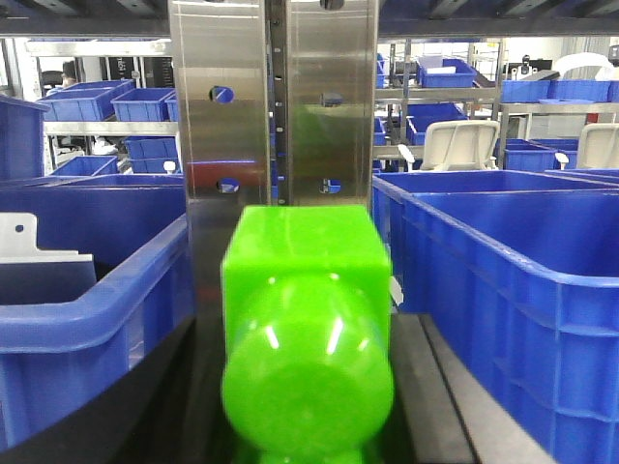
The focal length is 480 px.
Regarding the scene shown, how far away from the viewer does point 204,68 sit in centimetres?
23.7

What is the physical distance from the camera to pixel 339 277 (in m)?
0.089

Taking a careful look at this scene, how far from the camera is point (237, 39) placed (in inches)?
9.25

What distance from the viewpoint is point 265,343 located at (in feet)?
0.257

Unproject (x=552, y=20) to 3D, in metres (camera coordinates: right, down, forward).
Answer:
(0.503, -0.376, 0.952)

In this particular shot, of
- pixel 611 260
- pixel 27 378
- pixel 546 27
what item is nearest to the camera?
pixel 27 378

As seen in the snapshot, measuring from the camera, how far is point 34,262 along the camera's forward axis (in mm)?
222

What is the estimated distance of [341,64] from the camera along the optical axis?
0.806ft

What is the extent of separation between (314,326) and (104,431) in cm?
3.5

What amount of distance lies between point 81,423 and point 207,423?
2.2cm

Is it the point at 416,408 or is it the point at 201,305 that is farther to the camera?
the point at 201,305

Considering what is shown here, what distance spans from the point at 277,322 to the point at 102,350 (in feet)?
0.523

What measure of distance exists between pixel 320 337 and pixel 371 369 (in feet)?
0.034

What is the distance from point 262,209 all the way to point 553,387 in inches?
9.26

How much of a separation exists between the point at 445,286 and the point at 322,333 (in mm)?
394

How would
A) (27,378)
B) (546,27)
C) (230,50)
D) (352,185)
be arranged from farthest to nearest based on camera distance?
(546,27), (352,185), (230,50), (27,378)

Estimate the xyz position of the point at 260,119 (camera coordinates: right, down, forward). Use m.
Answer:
(-0.020, -0.047, 0.246)

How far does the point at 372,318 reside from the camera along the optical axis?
0.287ft

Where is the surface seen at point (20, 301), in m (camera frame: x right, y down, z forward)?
(-0.130, 0.043, 0.225)

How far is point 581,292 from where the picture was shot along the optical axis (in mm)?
252

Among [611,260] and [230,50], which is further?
[611,260]

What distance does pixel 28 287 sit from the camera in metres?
0.223

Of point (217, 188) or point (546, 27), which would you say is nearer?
point (217, 188)
